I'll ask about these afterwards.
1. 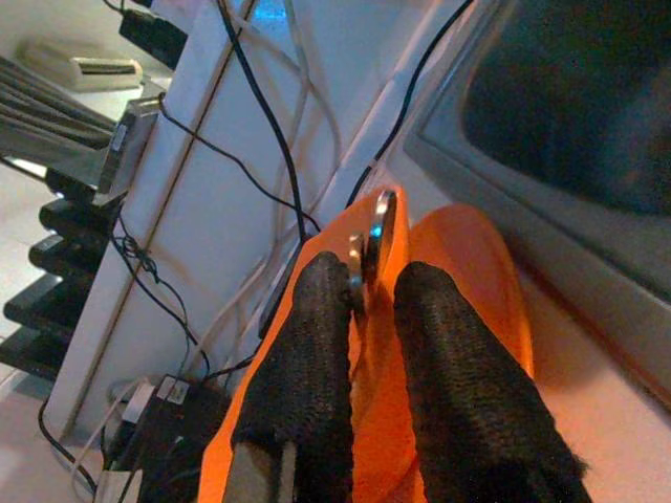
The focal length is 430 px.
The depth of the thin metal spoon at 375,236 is 4.4 inches.
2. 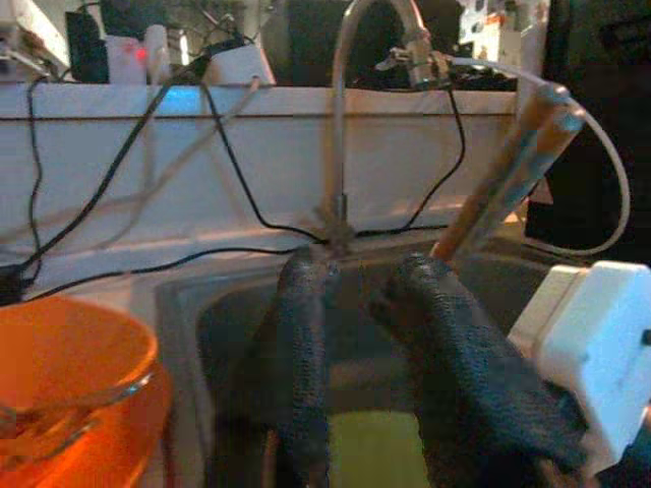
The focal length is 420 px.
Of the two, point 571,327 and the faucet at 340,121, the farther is the faucet at 340,121.
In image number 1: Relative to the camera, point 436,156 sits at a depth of 13.1 inches.
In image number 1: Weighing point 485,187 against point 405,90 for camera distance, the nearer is point 485,187.
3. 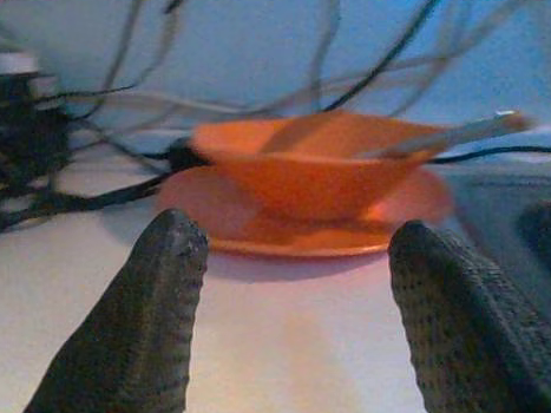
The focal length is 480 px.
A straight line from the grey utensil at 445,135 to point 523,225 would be 6.2 inches long.
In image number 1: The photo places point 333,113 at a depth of 18.3 inches.
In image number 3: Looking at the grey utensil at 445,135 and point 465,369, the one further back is the grey utensil at 445,135.
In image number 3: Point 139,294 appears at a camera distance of 2.8 inches.
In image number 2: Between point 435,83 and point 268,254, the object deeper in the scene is point 268,254.
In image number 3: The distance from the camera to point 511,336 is 2.5 inches.
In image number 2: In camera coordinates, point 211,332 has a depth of 17.6 inches.
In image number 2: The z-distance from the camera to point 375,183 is 26.4 inches.
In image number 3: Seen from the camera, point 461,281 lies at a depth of 2.9 inches.
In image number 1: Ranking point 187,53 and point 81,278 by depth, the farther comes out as point 81,278.
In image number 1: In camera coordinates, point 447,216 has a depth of 8.8 inches.
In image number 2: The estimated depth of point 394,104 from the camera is 24.3 inches.
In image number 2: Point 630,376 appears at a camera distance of 4.6 inches.
